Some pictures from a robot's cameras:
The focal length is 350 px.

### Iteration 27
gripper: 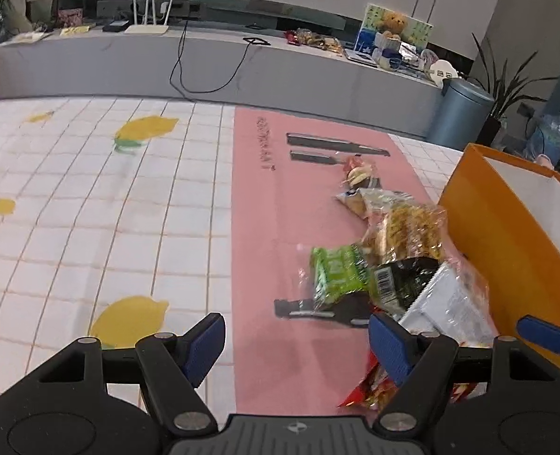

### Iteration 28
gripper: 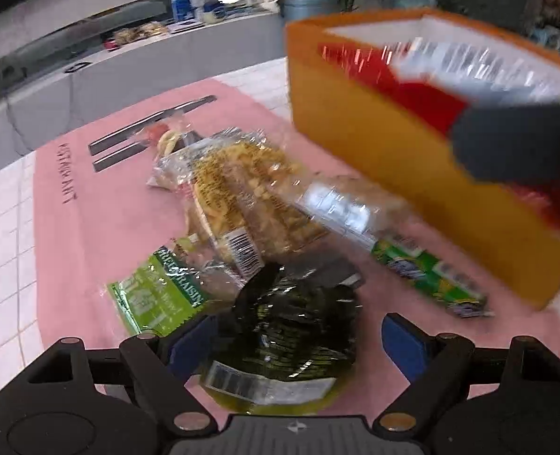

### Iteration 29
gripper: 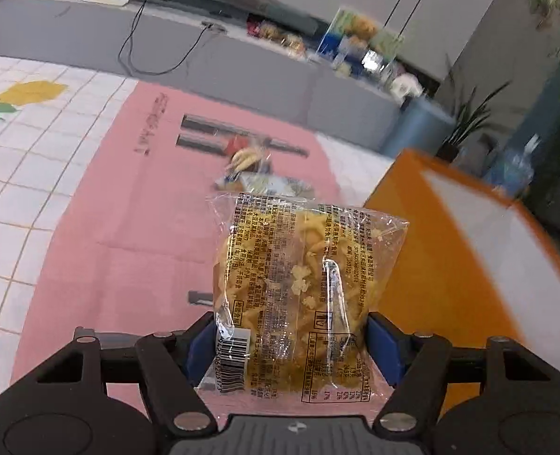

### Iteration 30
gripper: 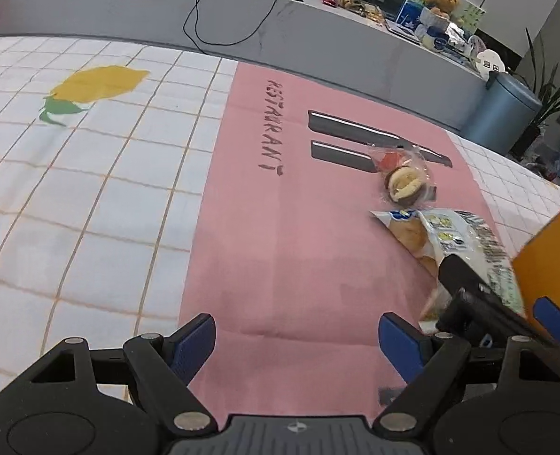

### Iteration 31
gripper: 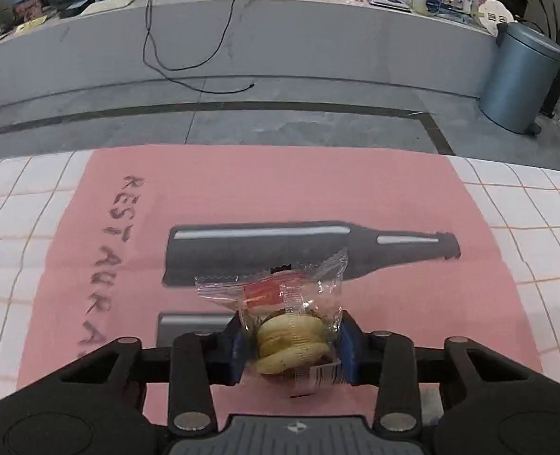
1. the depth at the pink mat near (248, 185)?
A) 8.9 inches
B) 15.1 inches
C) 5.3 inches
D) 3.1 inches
A
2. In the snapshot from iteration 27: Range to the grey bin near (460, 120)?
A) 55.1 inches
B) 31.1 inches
A
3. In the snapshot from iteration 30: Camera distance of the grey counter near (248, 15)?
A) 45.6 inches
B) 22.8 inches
A
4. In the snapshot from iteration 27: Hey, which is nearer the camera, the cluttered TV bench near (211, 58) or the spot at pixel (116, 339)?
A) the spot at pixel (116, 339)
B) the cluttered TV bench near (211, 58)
A
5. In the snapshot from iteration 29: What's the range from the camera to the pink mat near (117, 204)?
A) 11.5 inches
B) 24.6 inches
A
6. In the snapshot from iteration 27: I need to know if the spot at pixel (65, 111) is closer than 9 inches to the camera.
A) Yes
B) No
B
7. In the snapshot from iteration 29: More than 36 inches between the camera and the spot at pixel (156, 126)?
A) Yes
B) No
B
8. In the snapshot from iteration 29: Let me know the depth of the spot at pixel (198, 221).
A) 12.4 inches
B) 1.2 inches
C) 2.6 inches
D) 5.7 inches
A
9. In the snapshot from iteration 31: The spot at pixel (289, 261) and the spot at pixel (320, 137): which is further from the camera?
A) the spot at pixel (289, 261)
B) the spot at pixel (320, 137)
B
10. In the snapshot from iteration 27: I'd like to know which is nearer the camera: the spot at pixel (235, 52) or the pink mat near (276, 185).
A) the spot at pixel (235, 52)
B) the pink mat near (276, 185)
B
